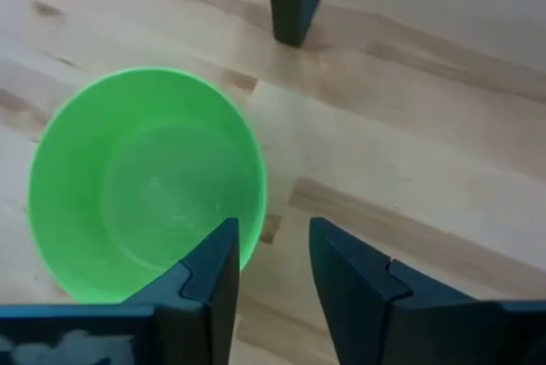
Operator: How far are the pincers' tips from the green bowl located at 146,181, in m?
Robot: 0.120
